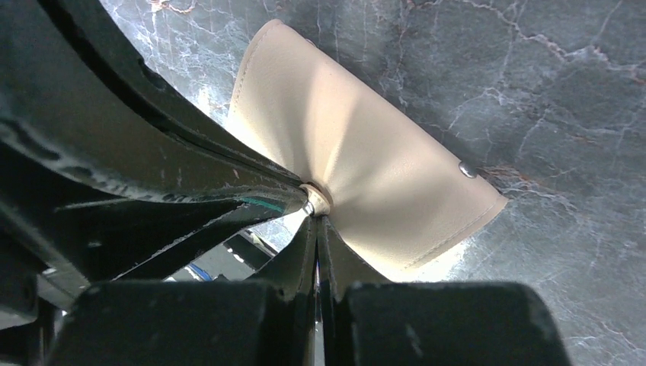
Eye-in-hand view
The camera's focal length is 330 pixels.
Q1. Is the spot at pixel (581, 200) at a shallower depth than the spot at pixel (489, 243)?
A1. Yep

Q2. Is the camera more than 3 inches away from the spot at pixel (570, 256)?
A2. Yep

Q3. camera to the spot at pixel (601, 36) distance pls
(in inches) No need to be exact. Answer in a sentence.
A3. The estimated depth of the spot at pixel (601, 36) from the camera is 3 inches.

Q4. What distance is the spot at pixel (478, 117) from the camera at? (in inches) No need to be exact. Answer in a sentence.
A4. Looking through the camera, the spot at pixel (478, 117) is about 4 inches away.

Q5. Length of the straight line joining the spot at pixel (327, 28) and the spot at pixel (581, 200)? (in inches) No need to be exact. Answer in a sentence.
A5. A string stretched from the spot at pixel (327, 28) to the spot at pixel (581, 200) would measure 4 inches.

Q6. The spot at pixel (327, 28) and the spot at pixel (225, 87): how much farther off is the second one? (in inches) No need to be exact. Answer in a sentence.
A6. From the camera, the spot at pixel (225, 87) is more distant than the spot at pixel (327, 28) by 2 inches.

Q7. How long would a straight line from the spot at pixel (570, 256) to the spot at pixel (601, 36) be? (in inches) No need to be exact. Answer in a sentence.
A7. The distance separating the spot at pixel (570, 256) and the spot at pixel (601, 36) is roughly 3 inches.

